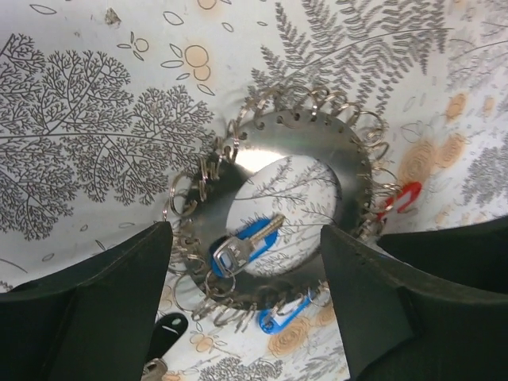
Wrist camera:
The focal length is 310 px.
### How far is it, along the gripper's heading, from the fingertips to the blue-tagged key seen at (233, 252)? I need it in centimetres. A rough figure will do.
Approximately 1 centimetre.

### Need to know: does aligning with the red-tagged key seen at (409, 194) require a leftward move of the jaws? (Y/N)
N.

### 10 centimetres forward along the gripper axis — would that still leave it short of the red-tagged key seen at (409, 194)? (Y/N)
N.

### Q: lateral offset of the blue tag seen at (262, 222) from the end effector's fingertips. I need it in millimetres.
10 millimetres right.

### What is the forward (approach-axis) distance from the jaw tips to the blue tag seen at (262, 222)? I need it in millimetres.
Approximately 30 millimetres.

